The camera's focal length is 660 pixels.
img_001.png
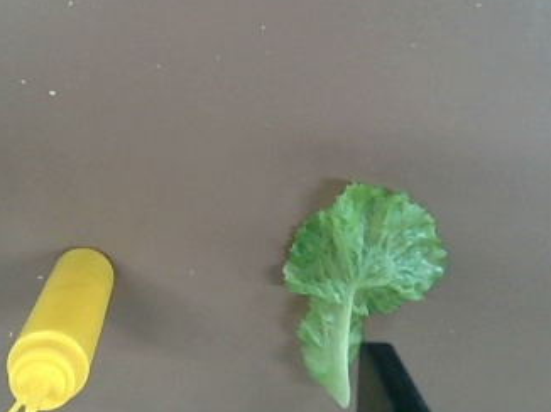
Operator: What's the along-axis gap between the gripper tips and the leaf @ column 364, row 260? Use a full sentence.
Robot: For the fingertips to be even with the leaf @ column 364, row 260, the arm must advance 12.9 in.
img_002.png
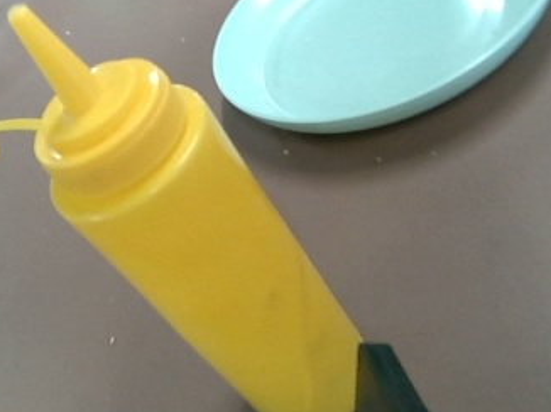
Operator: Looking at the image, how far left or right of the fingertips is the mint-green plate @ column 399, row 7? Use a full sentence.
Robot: Centering the tool tip on the mint-green plate @ column 399, row 7 calls for a sideways translation of 4.8 in to the right.
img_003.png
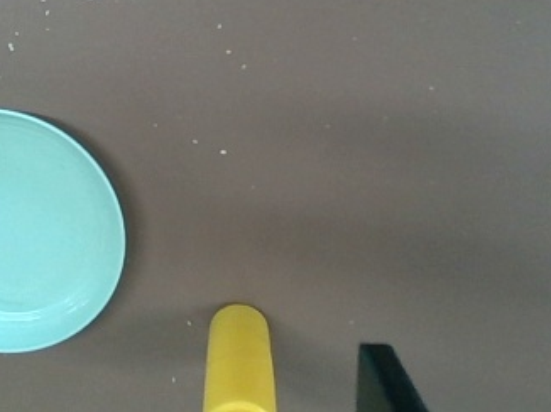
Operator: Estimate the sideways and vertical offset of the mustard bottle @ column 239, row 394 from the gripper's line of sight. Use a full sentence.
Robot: Lining the jaws up with the mustard bottle @ column 239, row 394 requires a translation of 1.1 in to the right and 5.6 in down.
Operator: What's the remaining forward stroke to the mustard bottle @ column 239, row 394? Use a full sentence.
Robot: The approach-axis offset between the TCP and the mustard bottle @ column 239, row 394 is 9.2 in.
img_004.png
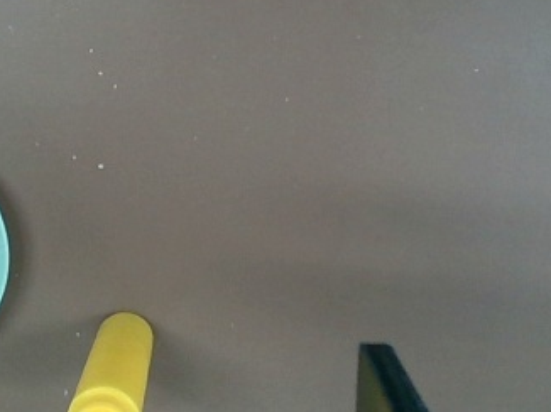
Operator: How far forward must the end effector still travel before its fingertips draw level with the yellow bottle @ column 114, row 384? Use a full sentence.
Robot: In the gripper's forward direction, the gap from the tips to the yellow bottle @ column 114, row 384 measures 10.0 in.
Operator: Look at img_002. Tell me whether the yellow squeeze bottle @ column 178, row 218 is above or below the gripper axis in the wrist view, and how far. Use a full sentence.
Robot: In the gripper's frame, the yellow squeeze bottle @ column 178, row 218 sits relative to its pointing line, up or down, at 1.4 in up.
